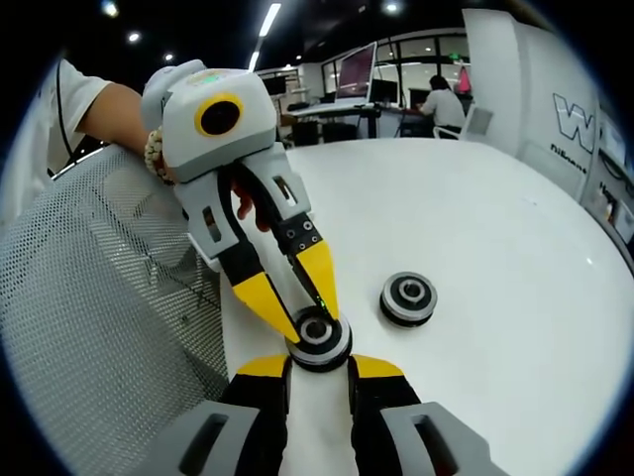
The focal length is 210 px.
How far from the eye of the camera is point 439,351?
4.68 inches

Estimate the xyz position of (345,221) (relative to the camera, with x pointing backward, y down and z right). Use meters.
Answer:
(-0.242, -0.036, 0.030)

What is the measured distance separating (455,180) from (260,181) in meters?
0.373

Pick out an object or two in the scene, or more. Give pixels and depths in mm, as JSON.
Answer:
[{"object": "wheel", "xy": [408, 298], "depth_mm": 132}]

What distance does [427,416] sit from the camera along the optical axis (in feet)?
0.144

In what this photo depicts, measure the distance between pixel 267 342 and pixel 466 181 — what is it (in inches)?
17.02

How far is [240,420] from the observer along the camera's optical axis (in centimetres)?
4.5

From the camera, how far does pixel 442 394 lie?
0.095 meters

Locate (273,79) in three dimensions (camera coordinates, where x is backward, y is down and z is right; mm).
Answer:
(-2594, -2926, -780)

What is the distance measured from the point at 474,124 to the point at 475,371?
1.959 meters

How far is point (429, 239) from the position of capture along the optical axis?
207mm

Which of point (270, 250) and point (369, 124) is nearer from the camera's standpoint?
point (270, 250)

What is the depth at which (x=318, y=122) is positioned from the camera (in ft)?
9.680

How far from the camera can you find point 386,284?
5.81 inches

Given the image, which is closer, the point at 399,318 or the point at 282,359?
the point at 282,359

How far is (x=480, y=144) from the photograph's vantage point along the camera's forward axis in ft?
2.283

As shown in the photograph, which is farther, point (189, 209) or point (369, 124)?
point (369, 124)

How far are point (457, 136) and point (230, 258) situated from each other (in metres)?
1.947
